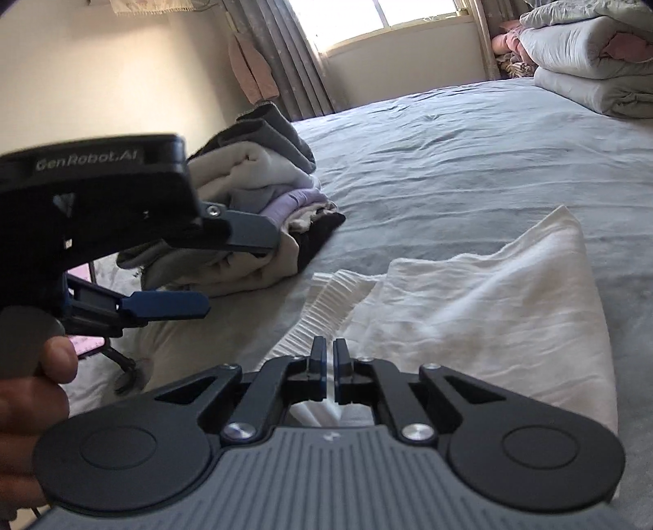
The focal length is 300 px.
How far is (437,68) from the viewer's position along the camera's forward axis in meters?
1.856

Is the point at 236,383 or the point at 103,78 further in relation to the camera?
the point at 103,78

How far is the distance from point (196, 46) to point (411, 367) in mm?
2773

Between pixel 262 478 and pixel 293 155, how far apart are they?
34.6 cm

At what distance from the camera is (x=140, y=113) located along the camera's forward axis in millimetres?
1491

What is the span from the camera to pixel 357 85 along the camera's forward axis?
217.2cm

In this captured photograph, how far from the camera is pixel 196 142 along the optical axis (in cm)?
193.9

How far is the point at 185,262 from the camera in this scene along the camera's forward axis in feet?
0.876

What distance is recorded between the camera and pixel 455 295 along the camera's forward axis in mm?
188

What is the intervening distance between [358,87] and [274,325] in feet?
8.216

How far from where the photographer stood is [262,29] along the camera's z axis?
1924 mm

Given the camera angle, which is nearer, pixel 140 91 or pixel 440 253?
pixel 440 253

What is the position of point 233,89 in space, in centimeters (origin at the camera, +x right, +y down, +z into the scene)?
(-84.3, -159.6, 222.6)

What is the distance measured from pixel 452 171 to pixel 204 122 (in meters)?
2.217

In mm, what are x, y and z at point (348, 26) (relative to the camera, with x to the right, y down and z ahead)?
(158, -2050, 1928)

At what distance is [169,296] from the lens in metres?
0.167

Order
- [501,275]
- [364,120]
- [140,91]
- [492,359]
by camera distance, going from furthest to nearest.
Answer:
[140,91], [364,120], [501,275], [492,359]

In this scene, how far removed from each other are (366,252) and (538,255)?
0.166 metres

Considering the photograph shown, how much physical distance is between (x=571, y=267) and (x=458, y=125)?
0.555 m

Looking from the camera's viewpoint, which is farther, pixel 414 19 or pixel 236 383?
pixel 414 19

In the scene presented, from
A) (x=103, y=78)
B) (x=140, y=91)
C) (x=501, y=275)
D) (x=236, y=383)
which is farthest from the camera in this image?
(x=140, y=91)

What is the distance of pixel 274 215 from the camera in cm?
28.2

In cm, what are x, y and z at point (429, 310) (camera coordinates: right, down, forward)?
(6.5, 2.6, 18.7)
